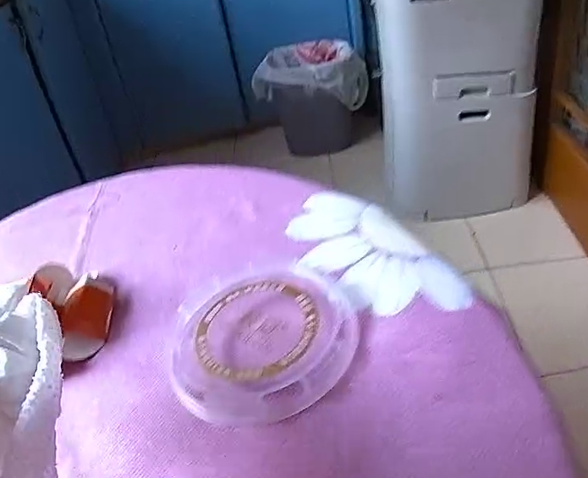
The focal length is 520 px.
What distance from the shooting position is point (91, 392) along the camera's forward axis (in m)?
0.230

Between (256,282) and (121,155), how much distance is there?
5.299ft

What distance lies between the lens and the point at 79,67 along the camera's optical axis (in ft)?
4.762

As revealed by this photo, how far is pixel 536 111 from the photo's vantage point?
3.858ft

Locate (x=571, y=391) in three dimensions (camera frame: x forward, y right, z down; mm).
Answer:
(791, 487, 252)

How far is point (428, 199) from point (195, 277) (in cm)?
99.7

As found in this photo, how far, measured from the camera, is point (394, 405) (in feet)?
0.626

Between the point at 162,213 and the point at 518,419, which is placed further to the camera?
the point at 162,213

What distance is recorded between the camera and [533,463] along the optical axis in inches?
6.24

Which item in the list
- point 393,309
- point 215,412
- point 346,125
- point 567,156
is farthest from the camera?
point 346,125

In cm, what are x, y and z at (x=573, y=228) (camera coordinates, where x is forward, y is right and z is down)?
(108.5, 63.6, -5.2)

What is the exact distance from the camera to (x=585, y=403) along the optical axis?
2.507ft

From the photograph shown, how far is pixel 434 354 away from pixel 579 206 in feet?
3.349

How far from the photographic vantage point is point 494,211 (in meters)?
1.207

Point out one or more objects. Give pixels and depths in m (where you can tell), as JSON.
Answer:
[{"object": "white cabinet", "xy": [458, 68], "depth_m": 0.996}, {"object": "clear plastic lid", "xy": [266, 348]}, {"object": "grey lined bin", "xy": [314, 101], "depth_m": 1.434}]

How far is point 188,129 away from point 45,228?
4.636ft

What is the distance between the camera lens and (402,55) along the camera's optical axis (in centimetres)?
100.2

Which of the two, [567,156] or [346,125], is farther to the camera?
[346,125]
